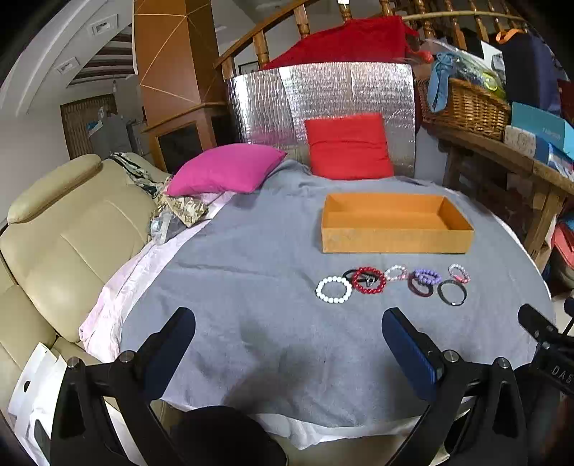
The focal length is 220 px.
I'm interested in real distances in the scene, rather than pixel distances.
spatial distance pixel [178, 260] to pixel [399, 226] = 23.6 inches
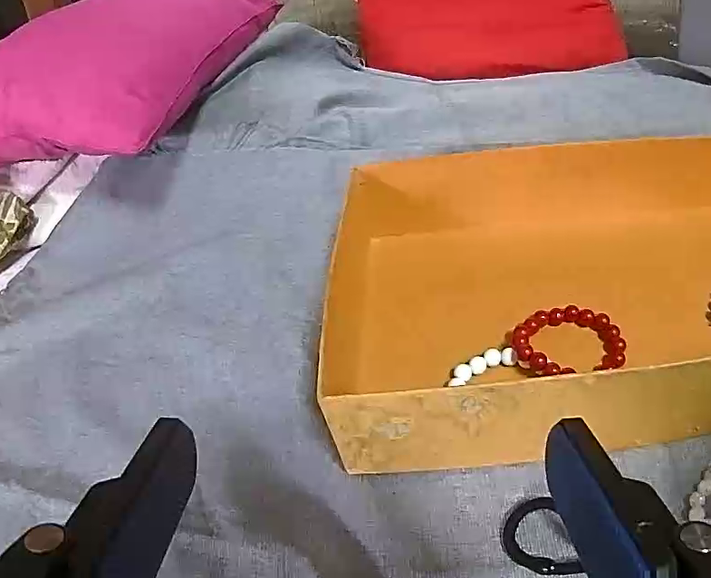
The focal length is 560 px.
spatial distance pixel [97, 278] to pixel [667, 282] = 17.2 inches
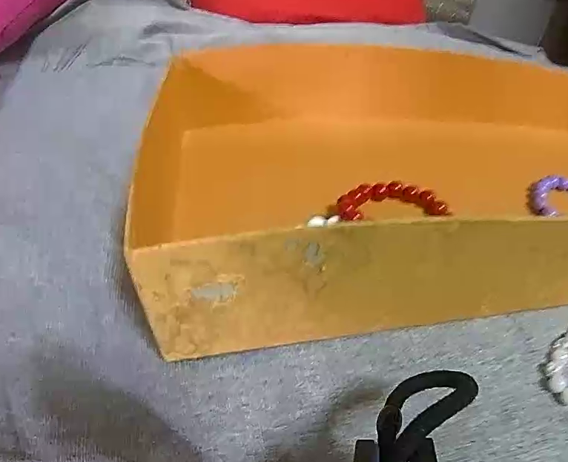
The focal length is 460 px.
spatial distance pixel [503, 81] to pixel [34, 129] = 15.3 inches
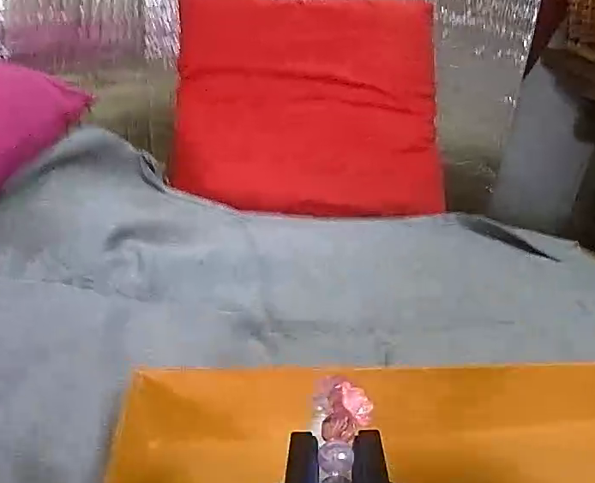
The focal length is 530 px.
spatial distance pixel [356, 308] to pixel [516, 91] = 25.4 inches
